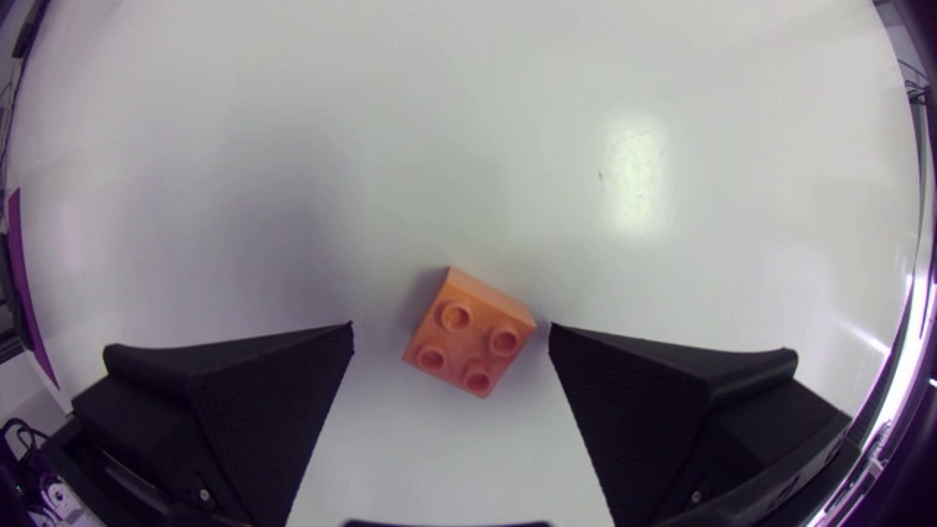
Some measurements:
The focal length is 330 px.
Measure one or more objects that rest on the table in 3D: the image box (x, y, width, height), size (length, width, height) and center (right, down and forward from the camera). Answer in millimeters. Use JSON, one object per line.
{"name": "orange toy brick", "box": [403, 266, 133, 132], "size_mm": [33, 31, 22], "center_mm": [0, 22, 108]}

